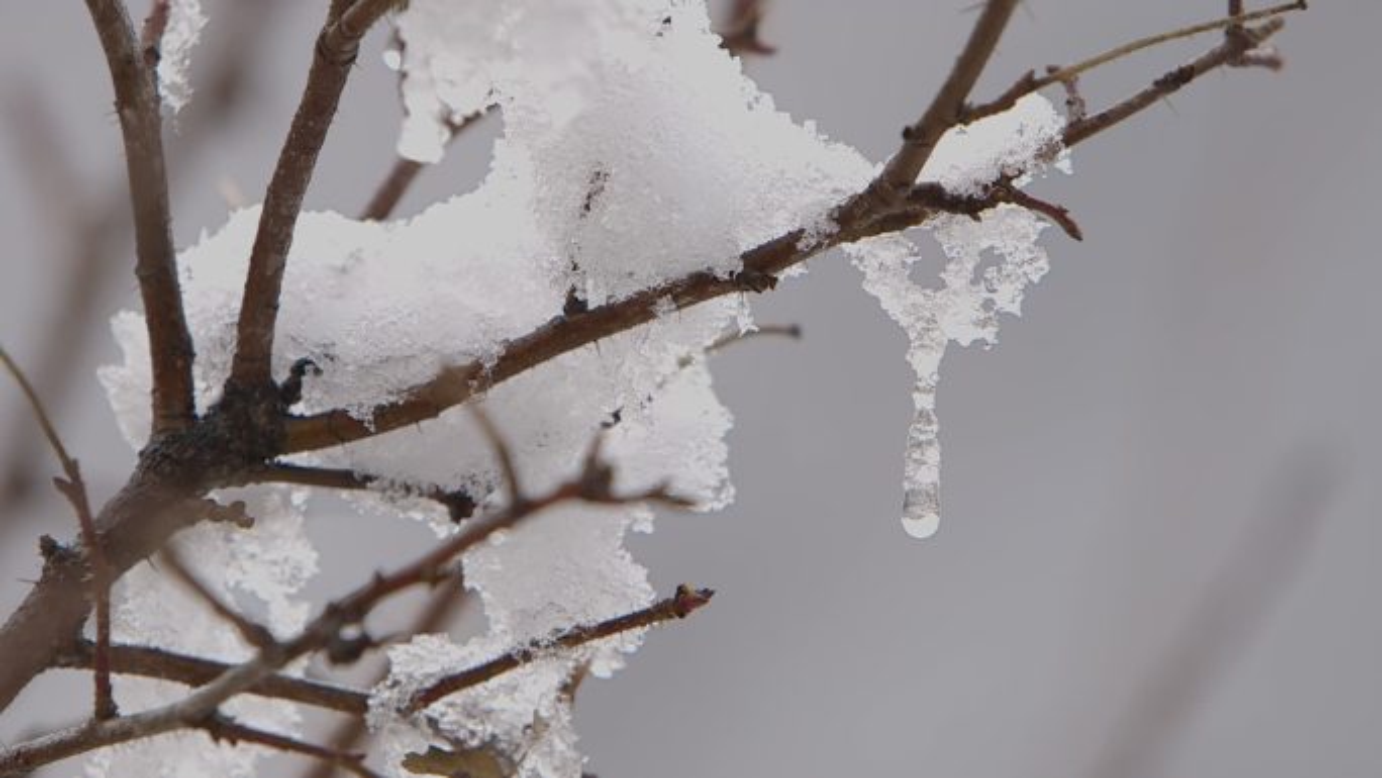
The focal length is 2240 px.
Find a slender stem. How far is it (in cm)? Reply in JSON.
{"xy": [213, 669], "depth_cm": 34.2}
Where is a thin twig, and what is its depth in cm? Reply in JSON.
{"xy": [704, 285], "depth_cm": 32.2}
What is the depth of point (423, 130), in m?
0.35
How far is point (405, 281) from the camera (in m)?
0.36
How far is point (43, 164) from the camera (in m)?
0.43
